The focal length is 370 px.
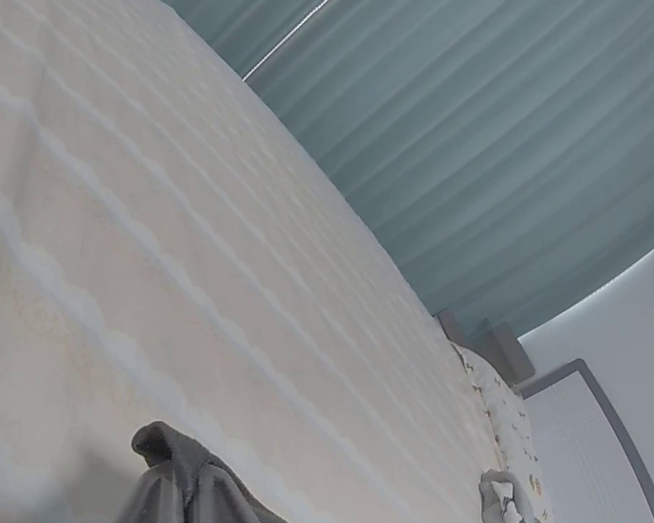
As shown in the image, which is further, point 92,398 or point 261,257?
point 261,257

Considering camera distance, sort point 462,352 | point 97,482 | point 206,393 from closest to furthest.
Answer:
point 97,482, point 206,393, point 462,352

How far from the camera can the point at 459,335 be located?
1.708 metres

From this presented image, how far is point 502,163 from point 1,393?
167.1 cm

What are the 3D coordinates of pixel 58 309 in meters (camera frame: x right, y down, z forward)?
(-0.111, 0.020, 0.127)

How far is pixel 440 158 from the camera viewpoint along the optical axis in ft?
4.812

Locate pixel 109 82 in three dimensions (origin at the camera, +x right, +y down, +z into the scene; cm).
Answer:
(-19.1, -17.6, 28.8)

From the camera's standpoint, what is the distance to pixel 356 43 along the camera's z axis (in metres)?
1.258

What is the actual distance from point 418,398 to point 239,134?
0.493 metres

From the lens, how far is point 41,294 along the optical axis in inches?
4.82

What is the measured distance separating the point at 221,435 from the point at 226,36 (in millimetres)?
1391

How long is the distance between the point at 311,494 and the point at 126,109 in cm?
34.1

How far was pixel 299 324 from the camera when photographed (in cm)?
34.0

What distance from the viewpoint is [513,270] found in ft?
5.628

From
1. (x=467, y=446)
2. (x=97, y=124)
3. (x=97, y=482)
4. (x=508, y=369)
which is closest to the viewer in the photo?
(x=97, y=482)

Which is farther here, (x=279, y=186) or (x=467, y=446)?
(x=467, y=446)

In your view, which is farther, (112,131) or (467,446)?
(467,446)

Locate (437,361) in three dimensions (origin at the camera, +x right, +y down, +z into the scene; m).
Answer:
(0.276, 0.235, 0.924)

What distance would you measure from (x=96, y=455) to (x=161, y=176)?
22.0cm

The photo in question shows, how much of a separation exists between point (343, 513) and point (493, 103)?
1506 mm

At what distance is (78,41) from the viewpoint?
0.938ft

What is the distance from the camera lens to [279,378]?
0.258 meters

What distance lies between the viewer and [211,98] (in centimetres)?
56.1
